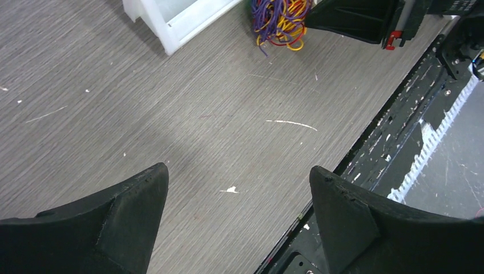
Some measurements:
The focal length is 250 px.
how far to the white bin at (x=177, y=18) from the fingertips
17 centimetres, roughly.
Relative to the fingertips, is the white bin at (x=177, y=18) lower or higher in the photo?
In the photo, the white bin at (x=177, y=18) appears higher than the fingertips.
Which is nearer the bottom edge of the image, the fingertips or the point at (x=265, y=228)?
The point at (x=265, y=228) is closer to the bottom edge than the fingertips.
